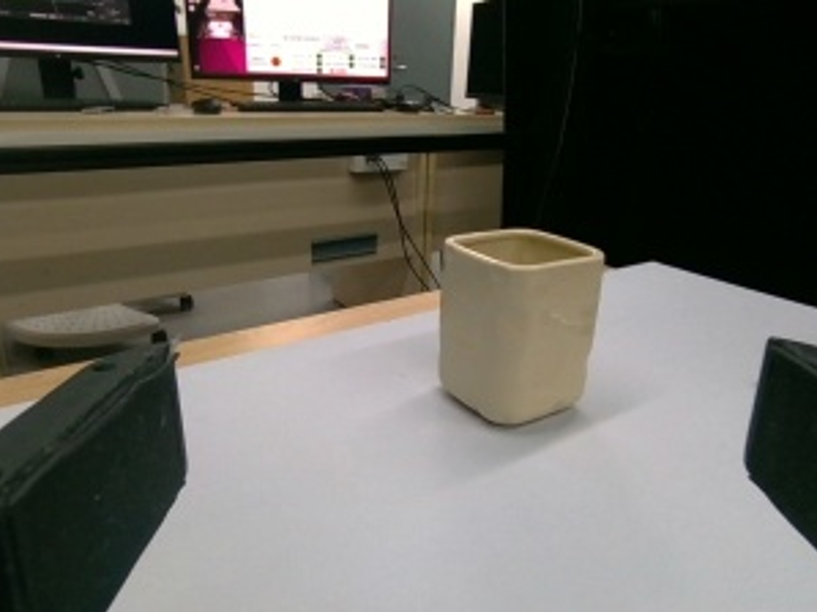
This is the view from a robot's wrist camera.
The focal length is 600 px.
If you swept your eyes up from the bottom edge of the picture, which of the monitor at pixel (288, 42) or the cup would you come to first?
The cup
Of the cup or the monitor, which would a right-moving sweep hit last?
The cup
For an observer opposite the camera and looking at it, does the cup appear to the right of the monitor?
No
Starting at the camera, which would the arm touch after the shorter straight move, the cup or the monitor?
The cup
